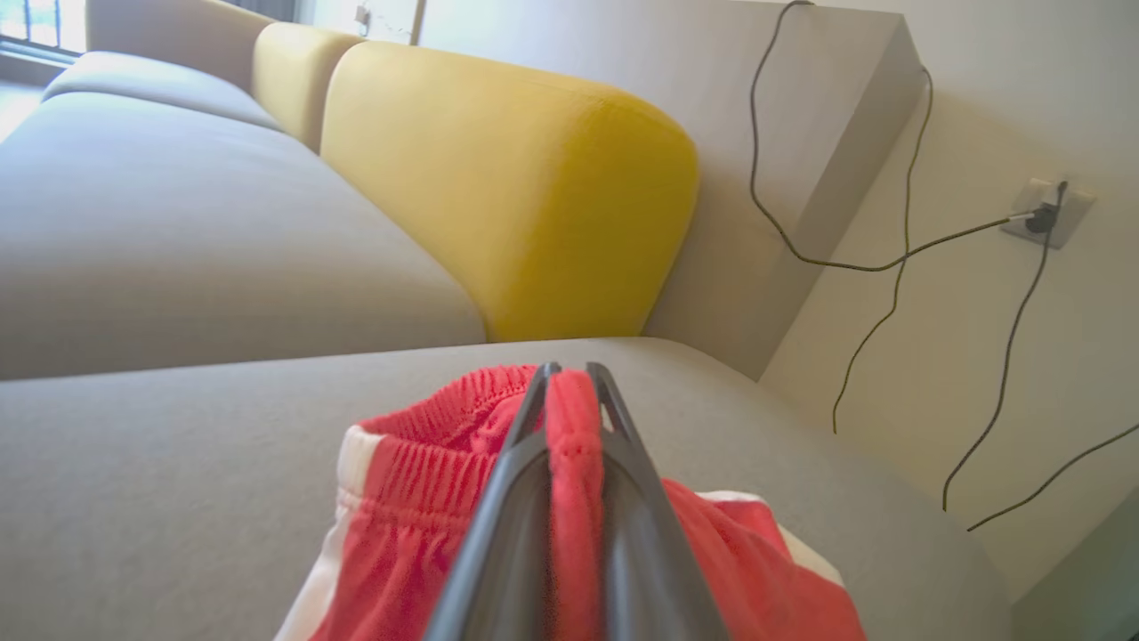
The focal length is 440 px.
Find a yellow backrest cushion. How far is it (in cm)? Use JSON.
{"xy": [523, 166], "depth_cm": 63.5}
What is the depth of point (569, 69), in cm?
99.7
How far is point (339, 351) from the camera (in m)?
0.490
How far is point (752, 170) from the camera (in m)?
0.699
